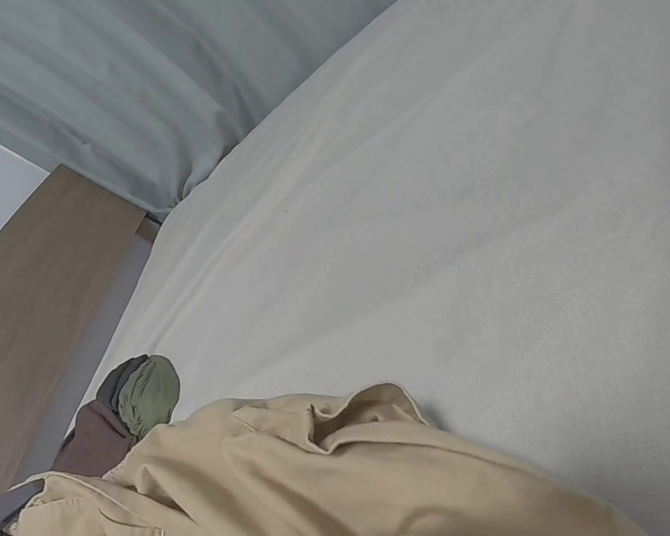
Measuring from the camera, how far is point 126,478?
22.5 cm

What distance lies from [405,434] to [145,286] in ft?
3.254

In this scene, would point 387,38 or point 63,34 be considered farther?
point 63,34

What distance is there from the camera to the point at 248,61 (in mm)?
1065

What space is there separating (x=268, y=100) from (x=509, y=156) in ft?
3.291

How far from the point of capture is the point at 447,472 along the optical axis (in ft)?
0.448

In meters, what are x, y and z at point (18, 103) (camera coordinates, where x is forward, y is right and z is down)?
(1.012, -1.046, -0.663)

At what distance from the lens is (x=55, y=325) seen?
0.878m

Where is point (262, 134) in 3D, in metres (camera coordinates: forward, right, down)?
(1.020, -0.183, -0.369)

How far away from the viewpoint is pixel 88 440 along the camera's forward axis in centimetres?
44.1

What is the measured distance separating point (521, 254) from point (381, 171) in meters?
0.215

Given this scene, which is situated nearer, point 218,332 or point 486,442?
point 486,442

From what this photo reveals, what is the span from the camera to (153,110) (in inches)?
44.34

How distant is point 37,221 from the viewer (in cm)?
99.9

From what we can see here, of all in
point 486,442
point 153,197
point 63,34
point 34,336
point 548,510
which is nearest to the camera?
point 548,510

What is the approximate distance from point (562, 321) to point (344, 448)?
131 millimetres

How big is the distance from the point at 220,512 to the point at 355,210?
12.57 inches

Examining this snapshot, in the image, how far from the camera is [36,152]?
111.8 centimetres

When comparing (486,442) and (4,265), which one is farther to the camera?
(4,265)

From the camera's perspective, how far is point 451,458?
0.458 feet

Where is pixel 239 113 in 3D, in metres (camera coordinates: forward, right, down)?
(1.167, -0.278, -0.500)

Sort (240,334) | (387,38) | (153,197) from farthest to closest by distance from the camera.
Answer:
(153,197) > (387,38) > (240,334)

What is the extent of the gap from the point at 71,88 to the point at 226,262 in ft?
3.311
